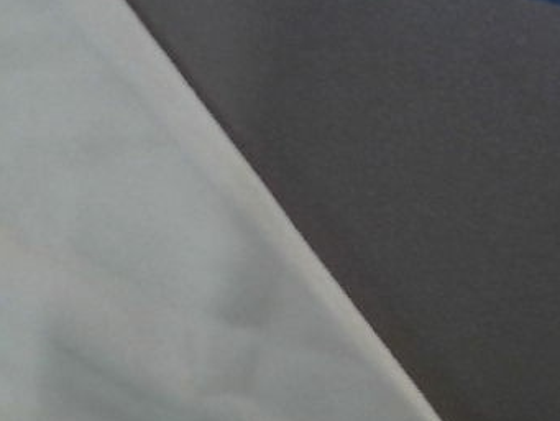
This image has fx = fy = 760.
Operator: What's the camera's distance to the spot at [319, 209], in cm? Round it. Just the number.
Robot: 15
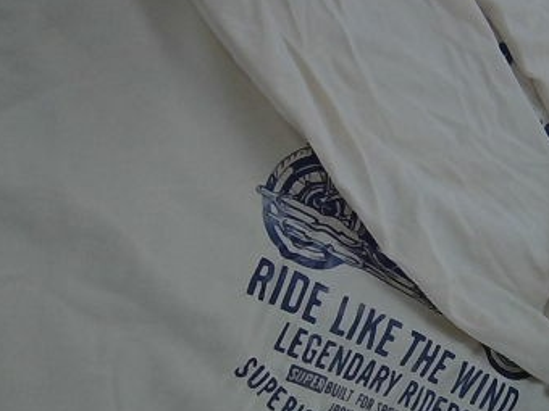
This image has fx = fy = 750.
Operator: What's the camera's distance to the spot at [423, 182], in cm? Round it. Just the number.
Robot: 33
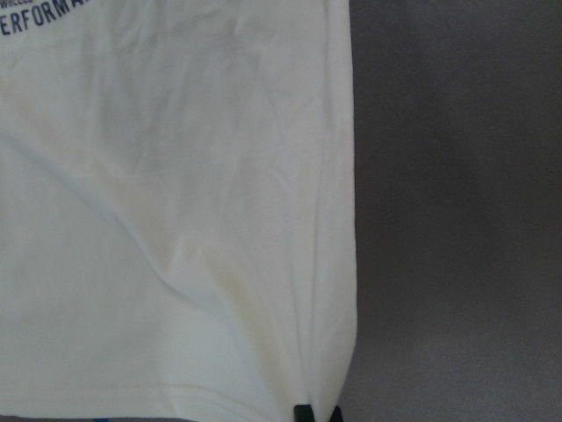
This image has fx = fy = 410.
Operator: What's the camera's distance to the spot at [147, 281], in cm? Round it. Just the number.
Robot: 23
